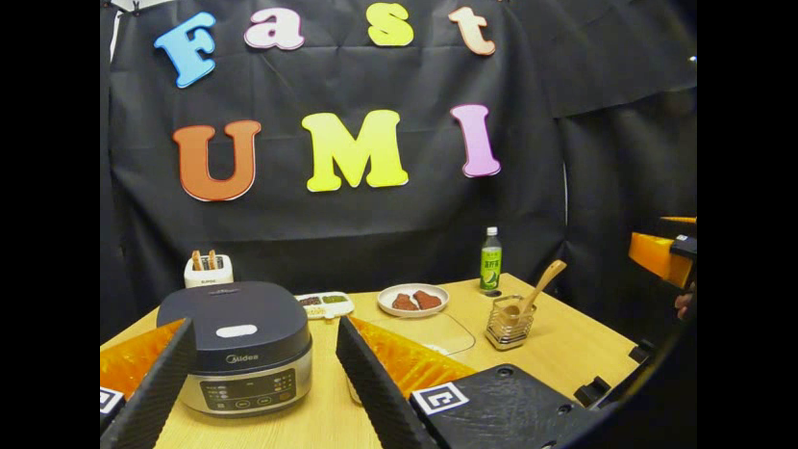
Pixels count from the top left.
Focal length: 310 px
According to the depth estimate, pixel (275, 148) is 93.1 cm from the camera.
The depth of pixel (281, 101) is 91.5 cm.
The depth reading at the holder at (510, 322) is 57.2 cm.
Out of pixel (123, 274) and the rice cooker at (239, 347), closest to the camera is the rice cooker at (239, 347).
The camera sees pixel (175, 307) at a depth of 33.6 cm.
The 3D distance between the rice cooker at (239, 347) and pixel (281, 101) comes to 92.8 cm.
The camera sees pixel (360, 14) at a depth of 93.6 cm.
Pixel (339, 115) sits 98.7 cm from the camera.
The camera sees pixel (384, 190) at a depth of 105.0 cm.
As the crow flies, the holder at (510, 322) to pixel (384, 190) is 66.1 cm.
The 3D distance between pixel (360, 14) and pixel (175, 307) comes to 123.3 cm.
